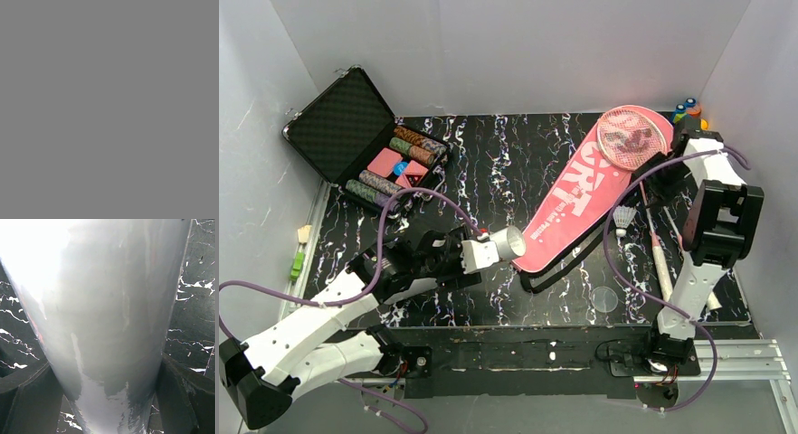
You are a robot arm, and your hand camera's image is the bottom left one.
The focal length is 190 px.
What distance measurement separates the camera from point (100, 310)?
0.062 m

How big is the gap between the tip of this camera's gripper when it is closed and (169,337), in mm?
155

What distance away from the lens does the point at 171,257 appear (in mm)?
60

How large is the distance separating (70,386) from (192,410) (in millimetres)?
57

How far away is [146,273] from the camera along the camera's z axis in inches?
2.27

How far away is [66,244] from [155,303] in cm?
3.5

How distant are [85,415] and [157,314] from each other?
0.079 metres

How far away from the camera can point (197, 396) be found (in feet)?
0.226

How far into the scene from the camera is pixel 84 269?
5.4 centimetres

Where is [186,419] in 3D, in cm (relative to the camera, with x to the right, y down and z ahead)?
(3.3, 3.9, 7.8)

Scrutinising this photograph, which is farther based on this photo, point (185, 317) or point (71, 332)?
point (185, 317)

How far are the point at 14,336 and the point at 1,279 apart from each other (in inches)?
4.30

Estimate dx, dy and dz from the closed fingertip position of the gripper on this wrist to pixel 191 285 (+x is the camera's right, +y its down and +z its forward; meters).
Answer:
(0.112, -0.075, 0.108)

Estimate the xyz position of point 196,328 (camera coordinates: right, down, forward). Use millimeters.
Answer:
(123, 3, 262)

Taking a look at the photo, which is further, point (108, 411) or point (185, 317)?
point (185, 317)

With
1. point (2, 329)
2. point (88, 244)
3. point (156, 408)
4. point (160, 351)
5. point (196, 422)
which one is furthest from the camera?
point (2, 329)

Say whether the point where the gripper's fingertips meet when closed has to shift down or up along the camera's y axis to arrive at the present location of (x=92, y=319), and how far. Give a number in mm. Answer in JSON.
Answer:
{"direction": "up", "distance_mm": 21}

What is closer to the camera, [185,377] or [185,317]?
[185,377]

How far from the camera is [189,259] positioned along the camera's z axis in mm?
254

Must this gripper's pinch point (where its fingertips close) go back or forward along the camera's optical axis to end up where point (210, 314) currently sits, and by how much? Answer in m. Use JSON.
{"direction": "forward", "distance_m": 0.105}

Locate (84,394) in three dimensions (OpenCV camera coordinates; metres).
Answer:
(-0.011, 0.034, 0.097)

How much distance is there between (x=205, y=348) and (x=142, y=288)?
0.241m

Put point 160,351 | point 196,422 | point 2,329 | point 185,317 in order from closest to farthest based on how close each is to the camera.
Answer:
point 196,422, point 160,351, point 185,317, point 2,329

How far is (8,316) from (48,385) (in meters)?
0.316

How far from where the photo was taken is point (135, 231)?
5.0 centimetres

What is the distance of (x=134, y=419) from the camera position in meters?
0.122

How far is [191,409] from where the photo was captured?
74mm
